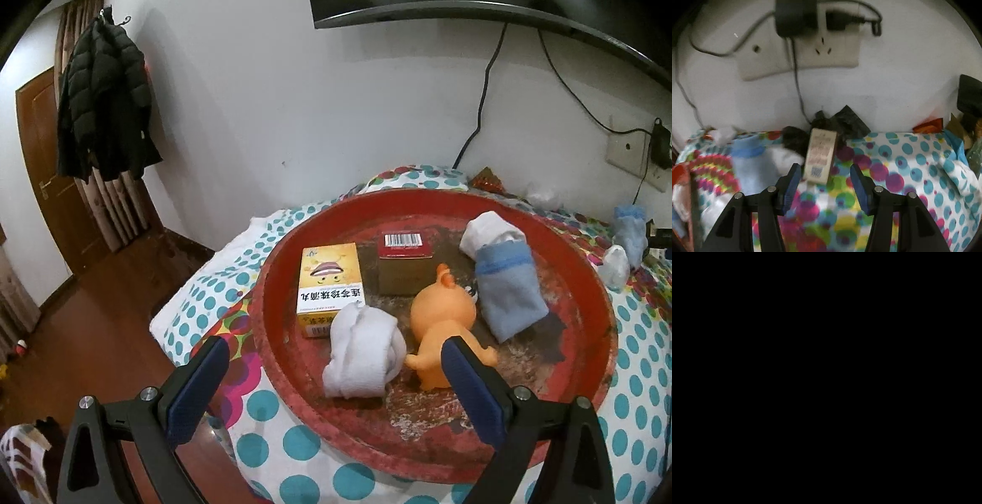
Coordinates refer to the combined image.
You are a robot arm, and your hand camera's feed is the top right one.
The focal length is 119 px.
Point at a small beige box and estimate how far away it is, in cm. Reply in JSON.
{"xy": [820, 157], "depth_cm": 13.0}
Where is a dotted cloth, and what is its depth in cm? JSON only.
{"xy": [904, 174], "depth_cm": 14.1}
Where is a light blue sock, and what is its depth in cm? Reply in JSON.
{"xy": [748, 163], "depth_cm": 10.0}
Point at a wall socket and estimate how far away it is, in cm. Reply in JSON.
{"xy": [808, 50], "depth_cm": 11.3}
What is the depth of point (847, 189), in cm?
14.0
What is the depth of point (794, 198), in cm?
13.6
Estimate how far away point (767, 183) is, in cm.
11.3
